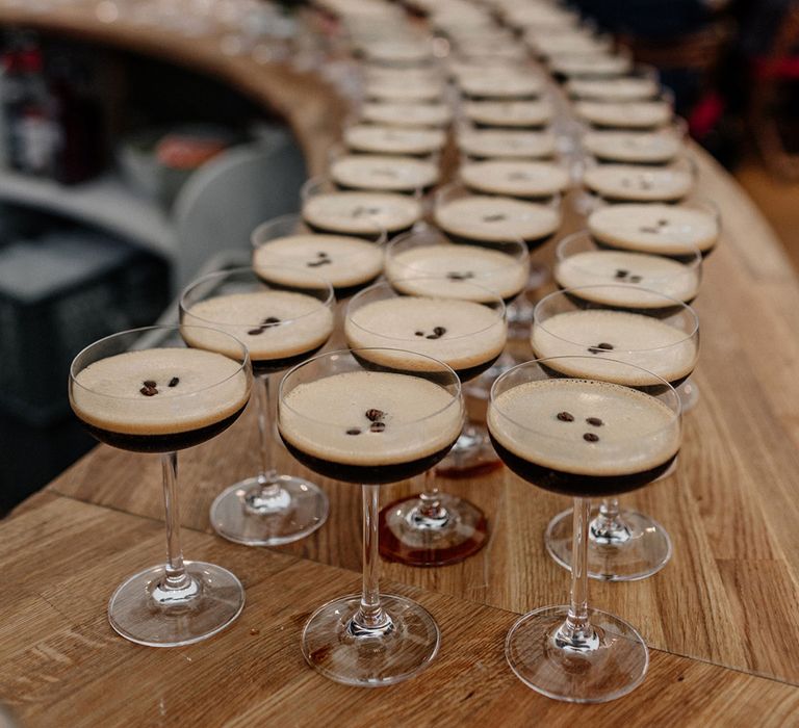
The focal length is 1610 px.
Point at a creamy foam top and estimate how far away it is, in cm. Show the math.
Position in the image: (565, 442)
Endpoints: (488, 415), (677, 438)
Size in pixels = sqrt((677 - 488)^2 + (438 - 415)^2) = 190 px
Actual size ≈ 9.6 cm
Distance from the camera = focal length * actual size / size in pixels = 1610 * 9.6 / 190 = 81.3 cm
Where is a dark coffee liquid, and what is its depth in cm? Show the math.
Position in the image: (578, 481)
Endpoints: (501, 460), (662, 474)
Size in pixels = sqrt((662 - 501)^2 + (474 - 460)^2) = 162 px
Actual size ≈ 7.9 cm
Distance from the camera = focal length * actual size / size in pixels = 1610 * 7.9 / 162 = 78.5 cm
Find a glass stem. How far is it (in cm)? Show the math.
Position in the image: (578, 594)
Endpoints: (575, 651), (582, 498)
Size in pixels = sqrt((582 - 575)^2 + (651 - 498)^2) = 153 px
Actual size ≈ 7.9 cm
Distance from the camera = focal length * actual size / size in pixels = 1610 * 7.9 / 153 = 83.1 cm
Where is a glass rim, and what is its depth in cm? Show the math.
Position in the image: (565, 375)
Endpoints: (492, 384), (679, 398)
Size in pixels = sqrt((679 - 492)^2 + (398 - 384)^2) = 188 px
Actual size ≈ 9.5 cm
Distance from the camera = focal length * actual size / size in pixels = 1610 * 9.5 / 188 = 81.4 cm
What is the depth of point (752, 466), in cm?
100.1
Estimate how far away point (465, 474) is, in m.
1.005
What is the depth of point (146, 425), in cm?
82.0
